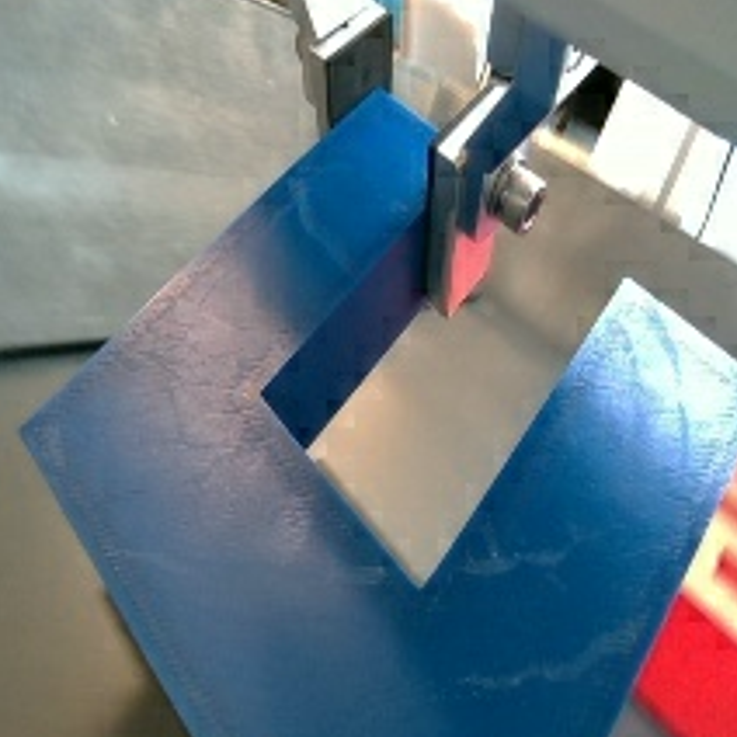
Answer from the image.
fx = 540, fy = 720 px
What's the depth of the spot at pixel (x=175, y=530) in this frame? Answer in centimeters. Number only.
9.0
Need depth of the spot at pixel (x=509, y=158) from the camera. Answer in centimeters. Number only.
11.1
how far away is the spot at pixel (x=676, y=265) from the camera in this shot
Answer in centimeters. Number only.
51.4
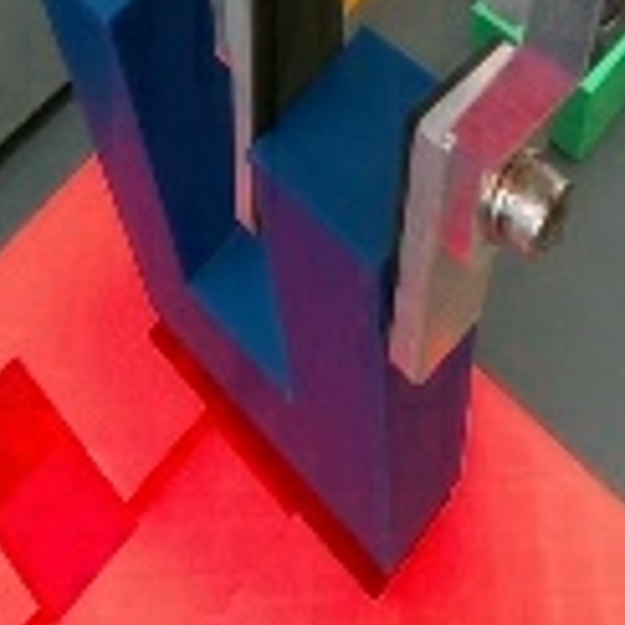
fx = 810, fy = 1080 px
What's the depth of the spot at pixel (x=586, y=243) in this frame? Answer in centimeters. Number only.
33.2
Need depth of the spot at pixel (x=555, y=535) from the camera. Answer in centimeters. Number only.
22.3
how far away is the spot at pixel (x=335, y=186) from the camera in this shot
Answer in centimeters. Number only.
14.3
